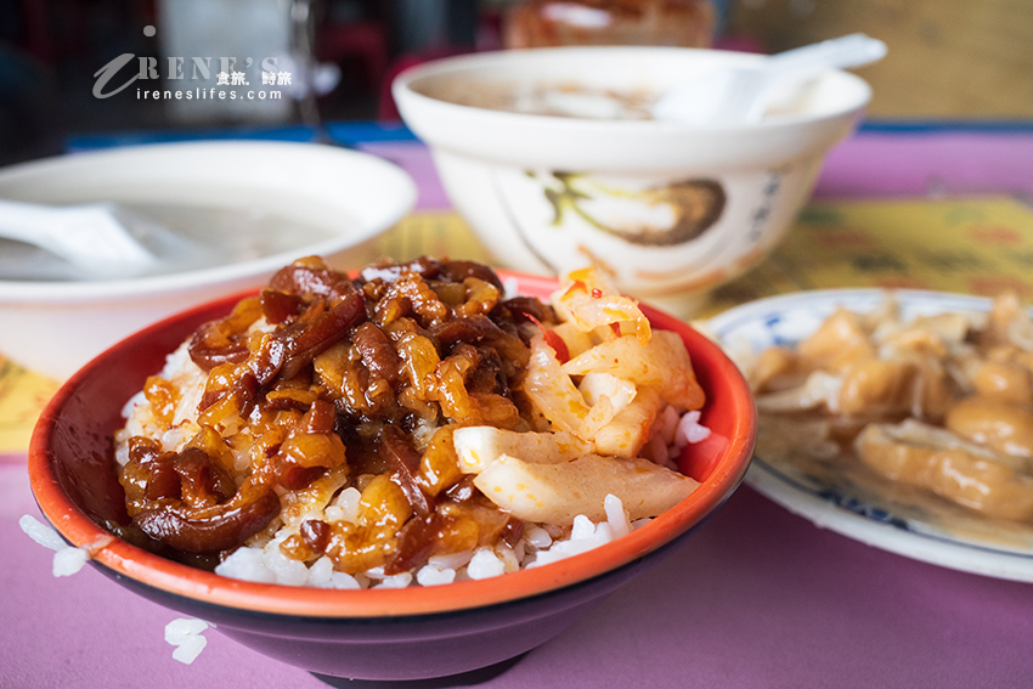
Prompt: Which of these two is further from the camera: the red and black ceramic bowl, the spot at 360,367?
Response: The spot at 360,367 lies farther out.

Prompt: Can you tell how far the spot at 547,198 is from the camera?
Response: Maybe 0.302 m.

Prompt: Tell me how much more distant the spot at 513,203 is than the spot at 326,451.
Response: That's about 0.109 m.

Prompt: Could you estimate how far the white ceramic spoon near 760,83 is from the camera?
Response: It's roughly 0.338 m from the lens.

Prompt: Estimate the true distance between the red and black ceramic bowl near 365,614 and the spot at 513,203.
Response: They're about 0.158 m apart.

Prompt: Work out how far the white ceramic spoon near 760,83 is from the spot at 326,451.
Response: I'd say 0.204 m.

